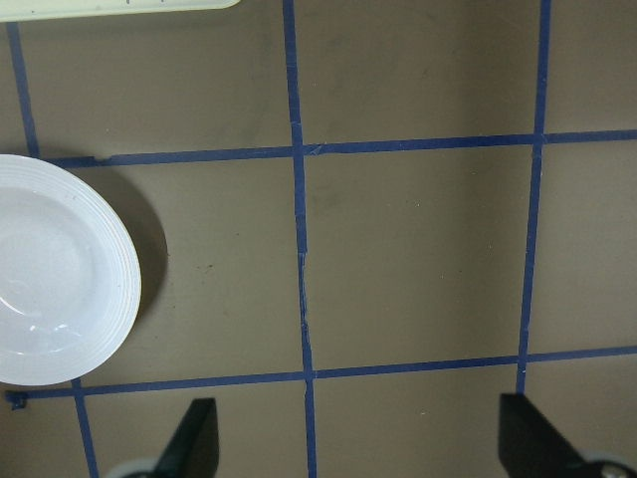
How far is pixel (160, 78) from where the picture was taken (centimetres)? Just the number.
42.1
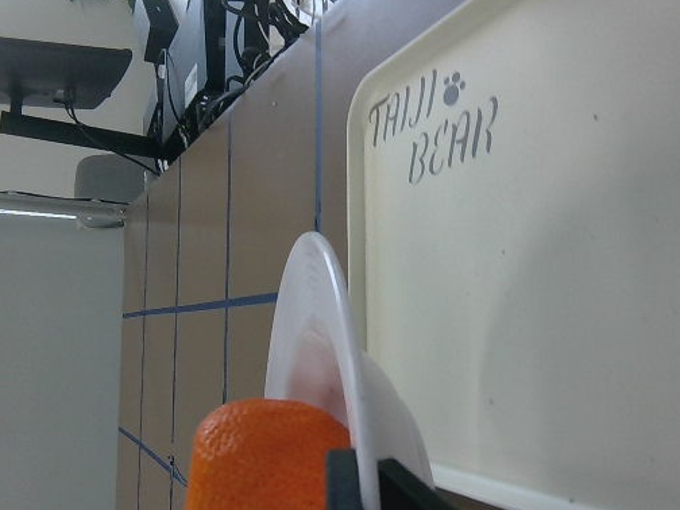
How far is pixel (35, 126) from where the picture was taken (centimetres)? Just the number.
113.5
